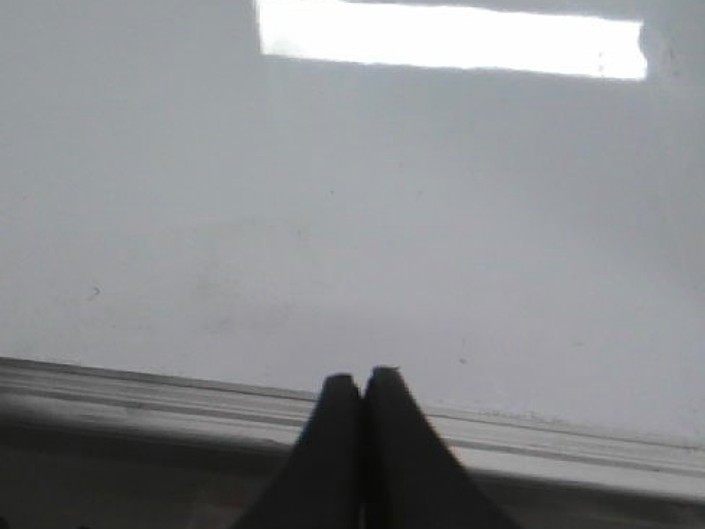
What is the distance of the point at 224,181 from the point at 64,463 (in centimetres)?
11.5

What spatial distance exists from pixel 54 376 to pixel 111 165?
75mm

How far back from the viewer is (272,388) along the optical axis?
9.31 inches

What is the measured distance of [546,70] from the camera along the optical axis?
251mm

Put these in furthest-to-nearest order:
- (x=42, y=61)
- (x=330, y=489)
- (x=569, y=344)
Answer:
(x=42, y=61) > (x=569, y=344) > (x=330, y=489)

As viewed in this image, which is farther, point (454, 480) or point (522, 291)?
point (522, 291)

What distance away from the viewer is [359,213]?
0.806 ft

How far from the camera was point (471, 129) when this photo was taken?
0.816 feet

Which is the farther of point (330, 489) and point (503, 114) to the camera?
point (503, 114)

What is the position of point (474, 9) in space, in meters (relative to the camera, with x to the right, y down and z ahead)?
(0.045, -0.094, 0.257)

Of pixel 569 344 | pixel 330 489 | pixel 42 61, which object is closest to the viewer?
pixel 330 489

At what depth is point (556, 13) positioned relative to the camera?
0.836 ft

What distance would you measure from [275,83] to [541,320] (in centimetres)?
12.6

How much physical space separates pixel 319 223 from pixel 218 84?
6.5 cm

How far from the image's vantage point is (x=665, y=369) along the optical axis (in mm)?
230

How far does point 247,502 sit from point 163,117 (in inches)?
5.66

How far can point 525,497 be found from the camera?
22.8 centimetres

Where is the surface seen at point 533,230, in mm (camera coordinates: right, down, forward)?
(62, -12, 241)

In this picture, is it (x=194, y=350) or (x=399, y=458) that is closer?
(x=399, y=458)

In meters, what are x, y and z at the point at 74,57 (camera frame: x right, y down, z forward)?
(-0.103, -0.077, 0.262)

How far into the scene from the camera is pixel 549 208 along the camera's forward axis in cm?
24.2

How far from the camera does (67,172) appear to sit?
25.4 cm

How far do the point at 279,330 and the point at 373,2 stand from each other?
0.125 meters
